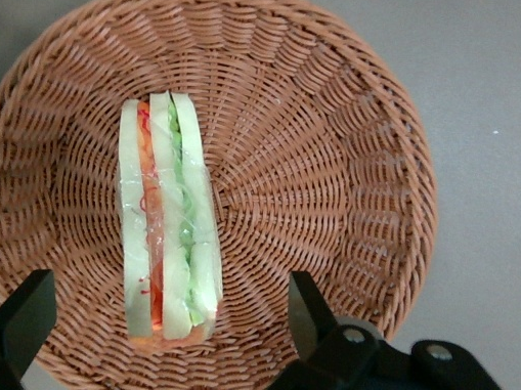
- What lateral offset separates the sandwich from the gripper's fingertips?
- 0.7 centimetres left
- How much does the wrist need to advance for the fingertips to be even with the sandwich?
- 4.6 centimetres
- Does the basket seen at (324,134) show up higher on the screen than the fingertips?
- yes
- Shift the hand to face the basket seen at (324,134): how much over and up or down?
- 9.8 centimetres right; 4.3 centimetres up
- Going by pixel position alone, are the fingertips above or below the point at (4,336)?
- above
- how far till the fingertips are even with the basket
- 12.5 centimetres
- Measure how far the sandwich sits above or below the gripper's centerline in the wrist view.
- 0.5 centimetres up
